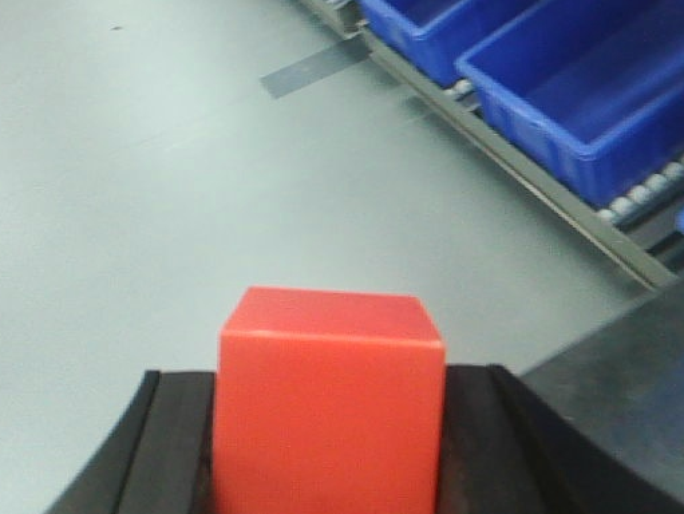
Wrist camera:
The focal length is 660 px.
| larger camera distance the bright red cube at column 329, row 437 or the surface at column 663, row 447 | The surface at column 663, row 447. |
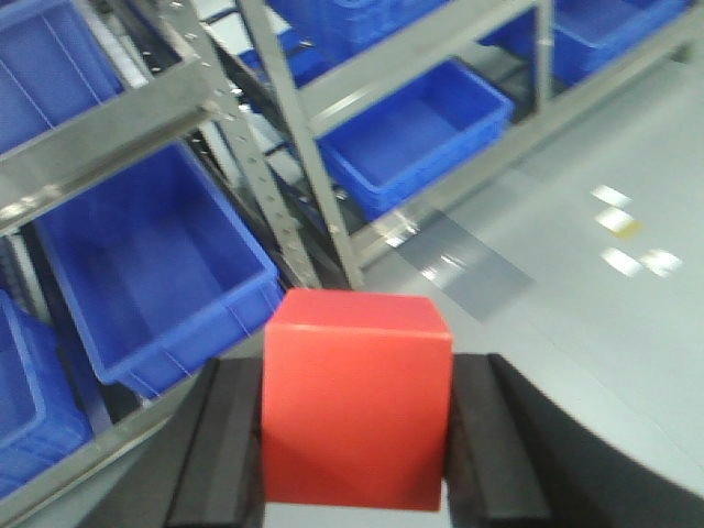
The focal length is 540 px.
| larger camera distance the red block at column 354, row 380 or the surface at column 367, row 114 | The surface at column 367, row 114. |
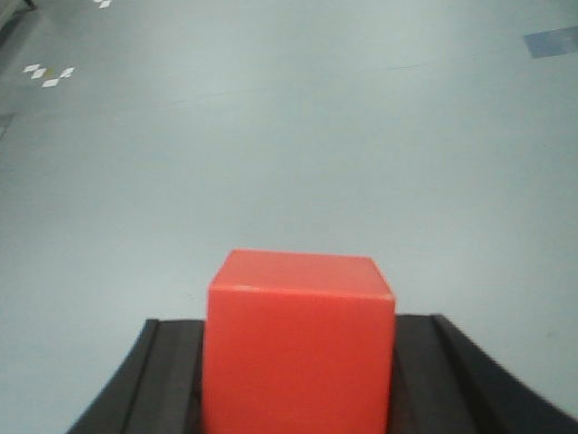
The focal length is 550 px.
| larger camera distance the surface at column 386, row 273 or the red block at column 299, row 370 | The surface at column 386, row 273. |
